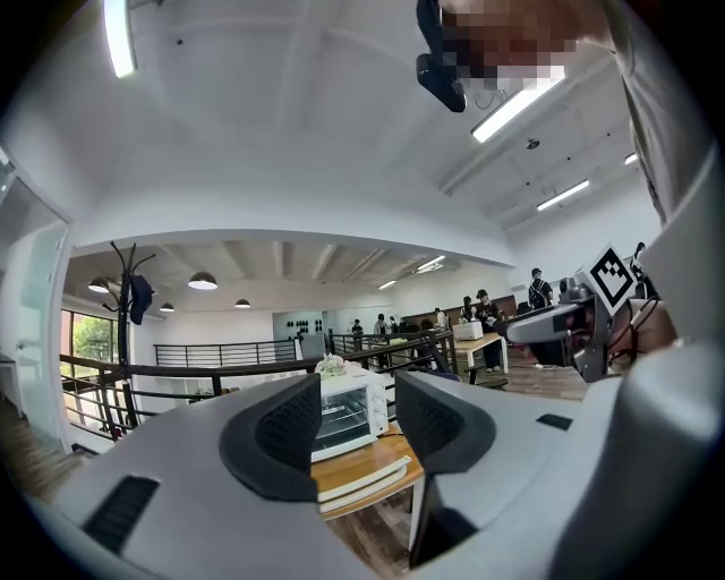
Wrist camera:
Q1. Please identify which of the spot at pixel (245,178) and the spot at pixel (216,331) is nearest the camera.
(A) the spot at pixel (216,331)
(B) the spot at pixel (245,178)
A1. B

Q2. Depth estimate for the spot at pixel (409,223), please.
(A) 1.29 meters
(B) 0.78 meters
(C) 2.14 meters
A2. C

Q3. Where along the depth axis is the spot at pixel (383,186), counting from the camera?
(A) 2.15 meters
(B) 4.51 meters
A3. A

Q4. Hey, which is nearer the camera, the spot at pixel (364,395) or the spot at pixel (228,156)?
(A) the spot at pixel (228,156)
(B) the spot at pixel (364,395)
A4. B

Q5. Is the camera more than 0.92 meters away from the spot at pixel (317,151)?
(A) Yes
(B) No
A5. A

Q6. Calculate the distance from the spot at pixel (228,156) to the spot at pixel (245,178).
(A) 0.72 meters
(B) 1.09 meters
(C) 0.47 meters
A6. C

